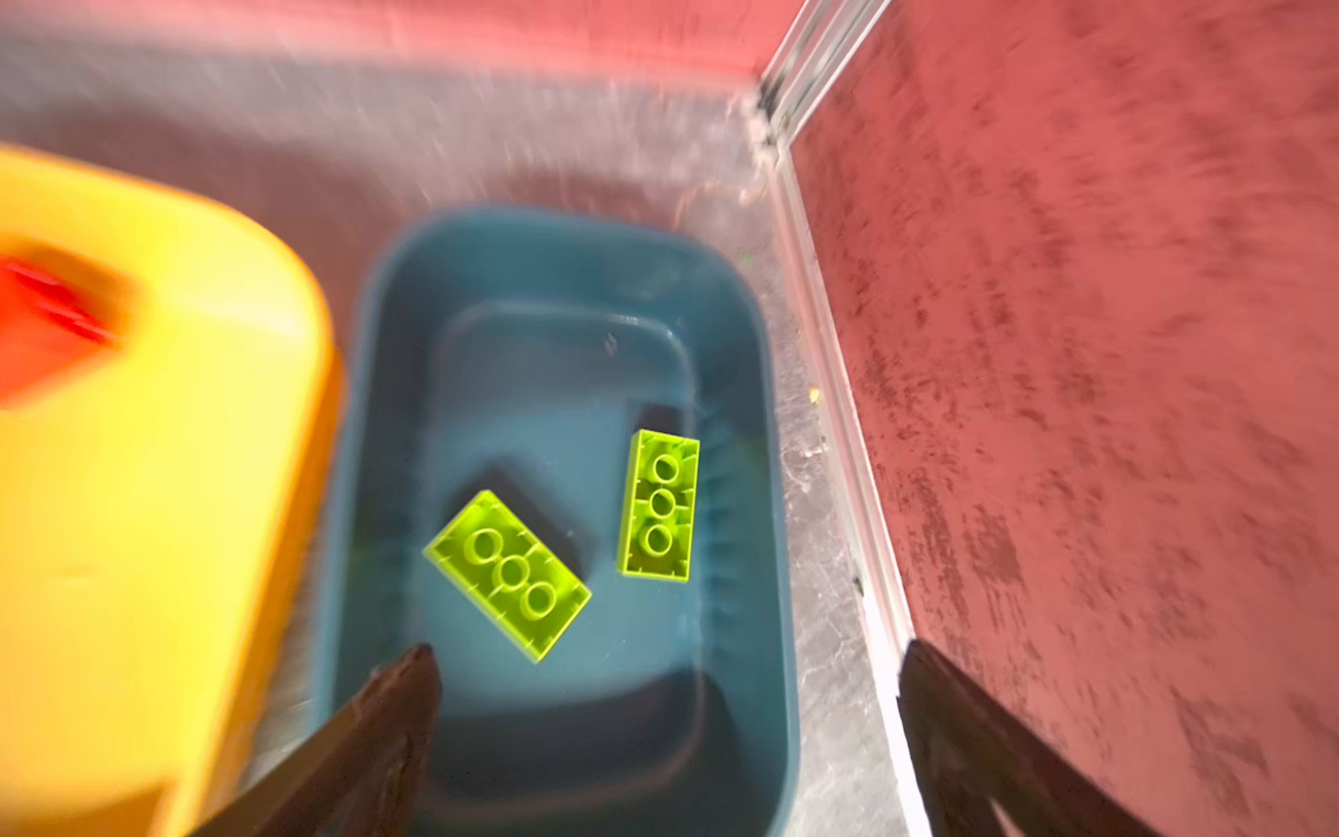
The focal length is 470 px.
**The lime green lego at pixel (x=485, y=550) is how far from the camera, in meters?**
0.201 meters

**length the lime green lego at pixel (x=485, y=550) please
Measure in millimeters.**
65 millimeters

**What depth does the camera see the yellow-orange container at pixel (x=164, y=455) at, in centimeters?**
19.0 centimeters

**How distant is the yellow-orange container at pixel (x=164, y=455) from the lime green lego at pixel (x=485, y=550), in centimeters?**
13.2 centimeters

